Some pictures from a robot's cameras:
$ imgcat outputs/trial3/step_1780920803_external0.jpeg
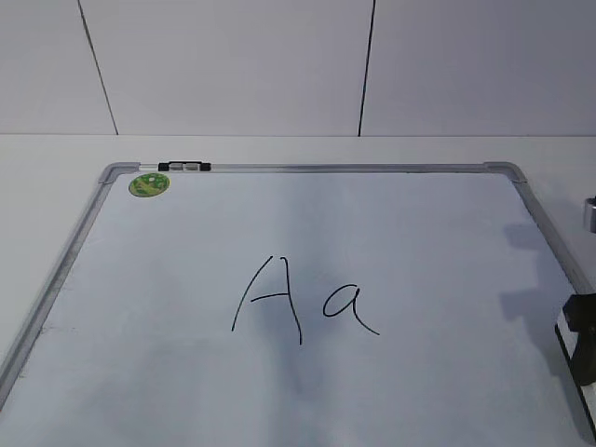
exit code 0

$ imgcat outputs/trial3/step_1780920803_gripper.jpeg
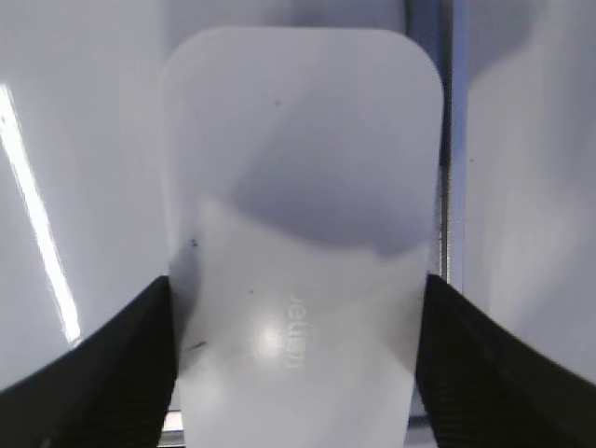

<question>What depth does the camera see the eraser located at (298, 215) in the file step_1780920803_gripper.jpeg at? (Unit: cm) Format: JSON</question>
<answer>{"result_cm": 10.4}</answer>
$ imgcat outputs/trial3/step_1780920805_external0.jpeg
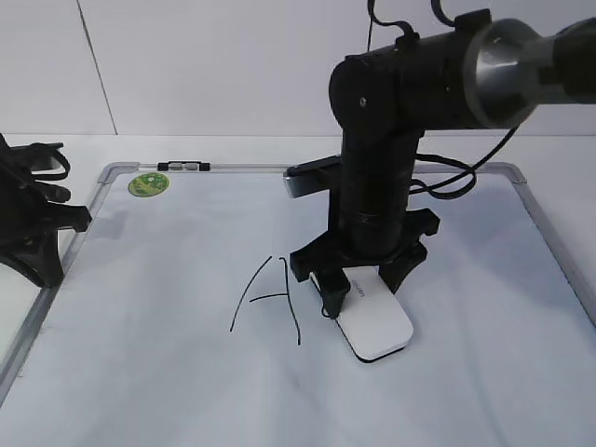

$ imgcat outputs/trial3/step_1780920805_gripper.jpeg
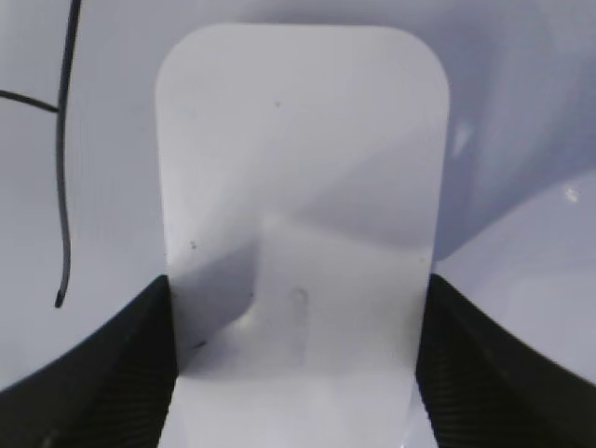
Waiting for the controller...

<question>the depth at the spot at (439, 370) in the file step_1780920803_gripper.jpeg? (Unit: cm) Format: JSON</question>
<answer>{"result_cm": 9.9}</answer>
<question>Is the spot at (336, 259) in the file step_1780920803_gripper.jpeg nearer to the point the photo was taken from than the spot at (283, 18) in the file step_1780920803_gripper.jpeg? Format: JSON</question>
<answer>{"result": true}</answer>
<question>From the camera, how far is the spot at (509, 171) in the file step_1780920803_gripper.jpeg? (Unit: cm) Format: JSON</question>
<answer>{"result_cm": 16.6}</answer>
